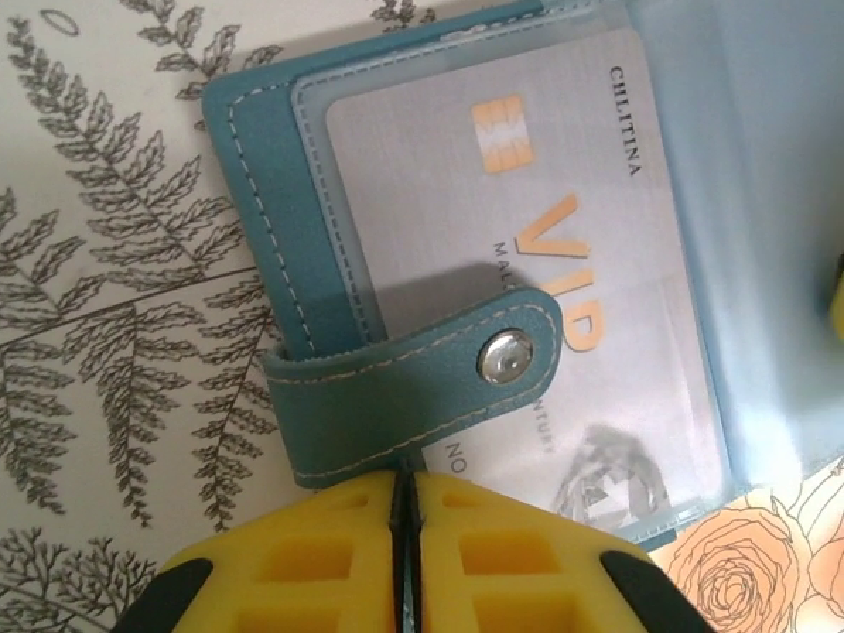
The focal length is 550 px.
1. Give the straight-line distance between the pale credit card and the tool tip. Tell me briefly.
roughly 57mm
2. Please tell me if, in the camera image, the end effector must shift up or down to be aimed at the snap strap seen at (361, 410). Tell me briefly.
Direction: up.
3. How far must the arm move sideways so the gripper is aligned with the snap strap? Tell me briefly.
For the snap strap: 7mm left.
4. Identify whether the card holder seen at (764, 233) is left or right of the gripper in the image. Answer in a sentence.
The answer is right.
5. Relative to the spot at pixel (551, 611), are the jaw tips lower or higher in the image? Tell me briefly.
The jaw tips are higher in the image.
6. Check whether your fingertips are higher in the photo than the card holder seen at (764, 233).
No.
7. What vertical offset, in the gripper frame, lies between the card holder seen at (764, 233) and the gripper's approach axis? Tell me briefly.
Around 38mm up, I think.
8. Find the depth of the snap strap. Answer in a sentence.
I'd estimate 82mm.
